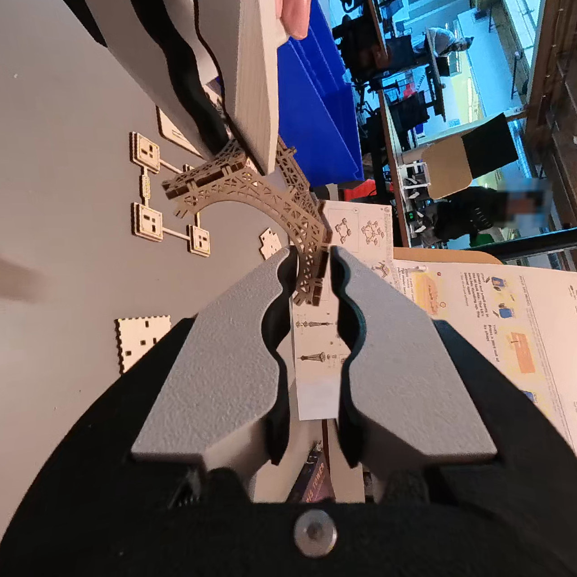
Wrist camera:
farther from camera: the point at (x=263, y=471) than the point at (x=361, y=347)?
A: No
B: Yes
B: Yes
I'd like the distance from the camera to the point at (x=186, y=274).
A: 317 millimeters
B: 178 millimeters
A: 317 millimeters
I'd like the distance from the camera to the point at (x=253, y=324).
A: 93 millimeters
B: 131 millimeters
A: 93 millimeters
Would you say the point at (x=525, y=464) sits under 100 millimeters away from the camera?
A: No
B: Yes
B: Yes
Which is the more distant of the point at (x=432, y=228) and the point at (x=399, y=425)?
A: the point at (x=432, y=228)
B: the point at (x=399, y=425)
A: the point at (x=432, y=228)
